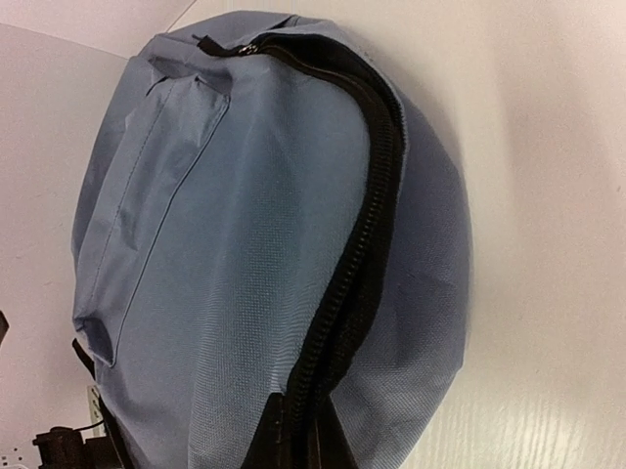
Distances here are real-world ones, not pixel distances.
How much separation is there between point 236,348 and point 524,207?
14.2cm

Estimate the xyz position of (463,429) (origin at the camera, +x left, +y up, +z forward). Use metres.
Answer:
(-0.078, -0.096, 0.136)

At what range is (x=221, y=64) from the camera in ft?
0.711

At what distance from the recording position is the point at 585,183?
0.111 metres

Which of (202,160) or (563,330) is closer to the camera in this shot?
(563,330)

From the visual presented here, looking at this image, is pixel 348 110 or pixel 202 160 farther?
pixel 202 160

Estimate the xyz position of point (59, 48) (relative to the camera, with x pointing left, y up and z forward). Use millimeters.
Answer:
(552, 418, 532)

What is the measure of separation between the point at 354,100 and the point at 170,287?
16.6 cm

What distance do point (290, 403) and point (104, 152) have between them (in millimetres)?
332

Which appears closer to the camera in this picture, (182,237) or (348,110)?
(348,110)

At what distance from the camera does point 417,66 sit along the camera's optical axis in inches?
6.84

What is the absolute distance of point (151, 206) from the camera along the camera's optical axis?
0.795 ft

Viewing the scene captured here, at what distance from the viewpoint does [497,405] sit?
0.416 ft

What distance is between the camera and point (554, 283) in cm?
11.8

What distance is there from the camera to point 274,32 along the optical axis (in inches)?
7.51

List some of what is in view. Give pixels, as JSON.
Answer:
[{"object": "black zipper", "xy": [364, 234]}]

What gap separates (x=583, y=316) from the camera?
10.7 centimetres

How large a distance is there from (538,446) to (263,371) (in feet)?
0.437
